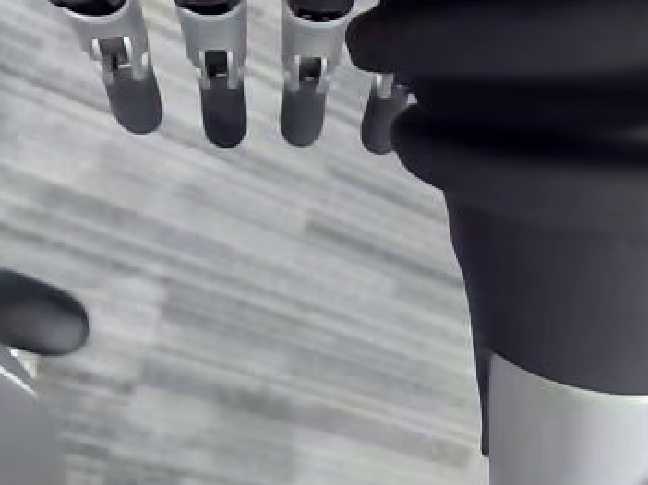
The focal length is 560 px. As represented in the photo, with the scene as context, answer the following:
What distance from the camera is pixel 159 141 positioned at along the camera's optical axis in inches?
23.95

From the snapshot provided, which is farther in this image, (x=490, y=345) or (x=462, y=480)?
(x=462, y=480)

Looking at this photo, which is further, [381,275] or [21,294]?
[381,275]

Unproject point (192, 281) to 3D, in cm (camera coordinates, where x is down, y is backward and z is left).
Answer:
(4.5, -62.7, 15.0)

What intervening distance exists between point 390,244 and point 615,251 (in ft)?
2.224

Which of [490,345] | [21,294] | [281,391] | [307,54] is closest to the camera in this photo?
[490,345]

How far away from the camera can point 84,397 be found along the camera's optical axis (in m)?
0.581

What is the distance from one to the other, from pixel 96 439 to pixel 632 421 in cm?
62.4

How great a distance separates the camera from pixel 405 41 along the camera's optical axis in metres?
0.064

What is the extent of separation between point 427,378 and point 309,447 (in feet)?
0.608

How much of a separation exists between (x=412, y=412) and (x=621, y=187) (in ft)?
2.434

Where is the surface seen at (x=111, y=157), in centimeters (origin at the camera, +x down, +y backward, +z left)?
(-9.2, -58.7, 23.0)

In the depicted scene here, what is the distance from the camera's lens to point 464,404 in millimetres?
788

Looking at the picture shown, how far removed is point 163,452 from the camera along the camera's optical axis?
2.027ft

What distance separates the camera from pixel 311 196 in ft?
2.249

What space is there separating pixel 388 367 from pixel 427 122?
2.277ft

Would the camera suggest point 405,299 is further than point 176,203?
Yes

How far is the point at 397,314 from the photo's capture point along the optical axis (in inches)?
29.18

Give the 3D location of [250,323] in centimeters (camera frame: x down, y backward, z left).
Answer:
(9.7, -65.6, 8.8)

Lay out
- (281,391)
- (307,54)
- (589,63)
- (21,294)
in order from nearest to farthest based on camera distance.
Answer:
(589,63)
(307,54)
(21,294)
(281,391)

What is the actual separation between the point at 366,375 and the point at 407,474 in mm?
151

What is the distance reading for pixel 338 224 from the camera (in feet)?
2.304

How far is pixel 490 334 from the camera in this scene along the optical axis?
0.073 metres
